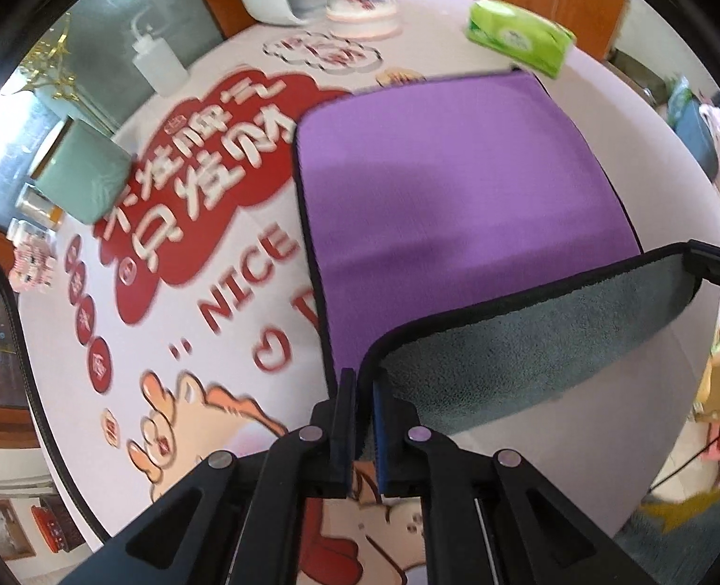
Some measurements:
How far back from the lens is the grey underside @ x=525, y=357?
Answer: 5.2 in
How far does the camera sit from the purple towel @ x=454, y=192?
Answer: 7.8 in
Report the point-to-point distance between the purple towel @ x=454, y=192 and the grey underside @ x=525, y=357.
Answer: 5.1 in
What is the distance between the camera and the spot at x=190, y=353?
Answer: 7.7 in
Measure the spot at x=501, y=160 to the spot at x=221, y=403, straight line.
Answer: 11.4 in
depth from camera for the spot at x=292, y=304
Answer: 7.7 in
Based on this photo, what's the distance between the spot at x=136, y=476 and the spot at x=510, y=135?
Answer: 18.6 in
